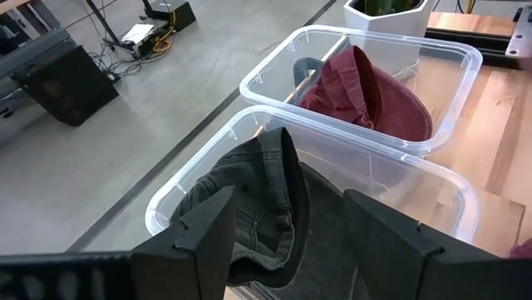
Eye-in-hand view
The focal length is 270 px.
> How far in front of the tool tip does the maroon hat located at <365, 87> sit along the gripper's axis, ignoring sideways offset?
28.9 centimeters
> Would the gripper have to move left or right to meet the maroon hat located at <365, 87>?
right
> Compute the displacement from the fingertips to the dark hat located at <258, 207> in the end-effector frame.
2.2 centimeters left; 11.9 centimeters down; 18.8 centimeters forward
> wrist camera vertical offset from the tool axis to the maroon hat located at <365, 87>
1.2 centimeters up
